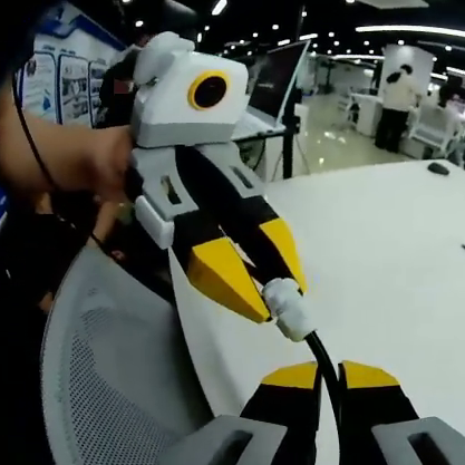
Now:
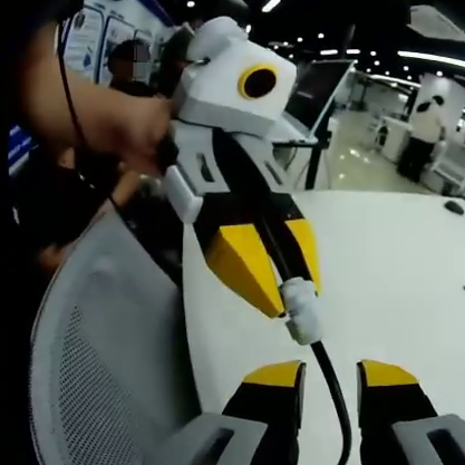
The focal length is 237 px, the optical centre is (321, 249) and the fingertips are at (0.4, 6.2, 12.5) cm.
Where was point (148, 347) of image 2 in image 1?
[153, 367]
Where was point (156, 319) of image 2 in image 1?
[156, 338]
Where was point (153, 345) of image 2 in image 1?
[157, 364]
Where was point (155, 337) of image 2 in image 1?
[158, 355]
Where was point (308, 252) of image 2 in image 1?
[286, 251]
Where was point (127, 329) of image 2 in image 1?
[129, 355]
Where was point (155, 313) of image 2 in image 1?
[154, 334]
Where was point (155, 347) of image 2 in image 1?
[160, 366]
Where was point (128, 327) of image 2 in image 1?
[129, 353]
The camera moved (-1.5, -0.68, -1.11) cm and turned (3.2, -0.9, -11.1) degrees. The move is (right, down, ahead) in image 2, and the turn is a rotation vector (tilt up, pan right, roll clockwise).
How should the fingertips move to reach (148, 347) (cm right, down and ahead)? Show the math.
Match in image 1: (153, 367)
Lens distortion: too large to triangulate
Depth ≈ 21.6 cm
Right of the camera ≈ -21.4 cm
Down from the camera ≈ 12.1 cm
From the fingertips = (right, down, depth) − fingertips = (-21.4, 12.1, 21.6) − (0.4, 6.2, 12.5) = (-21.8, 5.9, 9.1) cm
Between the fingers? no
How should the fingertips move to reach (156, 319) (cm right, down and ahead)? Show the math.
Match in image 1: (156, 338)
Lens distortion: too large to triangulate
Depth ≈ 25.2 cm
Right of the camera ≈ -22.3 cm
Down from the camera ≈ 9.5 cm
From the fingertips = (right, down, depth) − fingertips = (-22.3, 9.5, 25.2) − (0.4, 6.2, 12.5) = (-22.7, 3.3, 12.7) cm
Between the fingers? no
